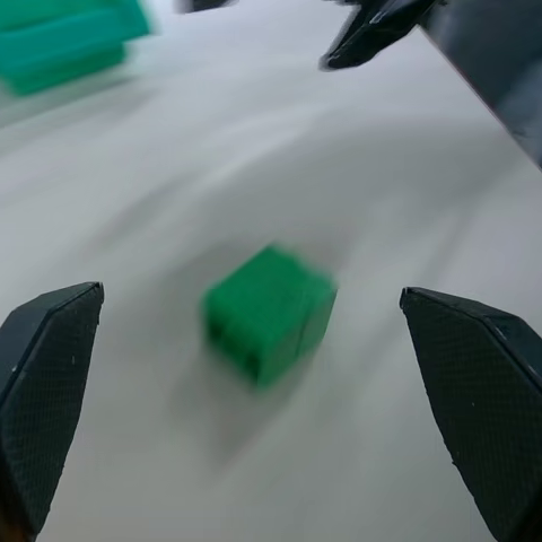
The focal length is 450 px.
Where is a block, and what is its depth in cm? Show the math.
Position in the image: (267, 312)
Edges: (224, 356), (314, 267)
Size in the image = √((314 - 224)² + (356 - 267)²) = 127 px
True size ≈ 4.7 cm
Depth = focal length × true size / size in the image = 450 × 4.7 / 127 = 16.7 cm
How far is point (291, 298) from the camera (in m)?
0.159
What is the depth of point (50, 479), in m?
0.071
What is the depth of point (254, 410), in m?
0.155
